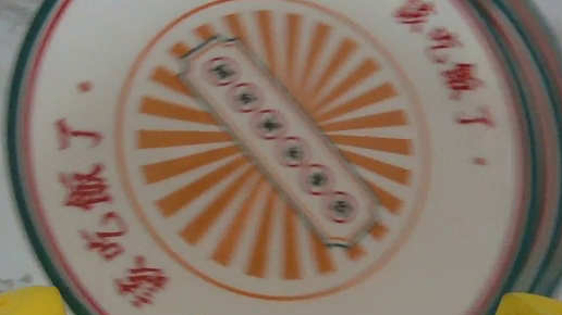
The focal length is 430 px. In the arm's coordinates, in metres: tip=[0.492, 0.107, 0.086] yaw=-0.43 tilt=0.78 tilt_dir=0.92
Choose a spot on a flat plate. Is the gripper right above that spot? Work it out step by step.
Flat plate: pixel (273, 139)
Going straight down, the gripper lands at: (256, 305)
Gap right in the image ≈ 0.005 m
Gap up in the image ≈ 0.056 m
Image right, in the arm's axes = (cos(yaw), sin(yaw)) = (cos(-0.43), sin(-0.43)) = (0.909, -0.417)
Image up, in the arm's axes = (-sin(yaw), cos(yaw)) = (0.417, 0.909)
Move = gap right × image right + gap up × image up = 0.005 × (0.909, -0.417) + 0.056 × (0.417, 0.909) = (0.028, 0.049) m
Goal = tip + move = (0.492, 0.107) + (0.028, 0.049) = (0.520, 0.156) m
Length of the move = √(0.028² + 0.049²) = 0.056 m
Lined up (within 0.02 m)? 0.056 ≥ 0.02, so no
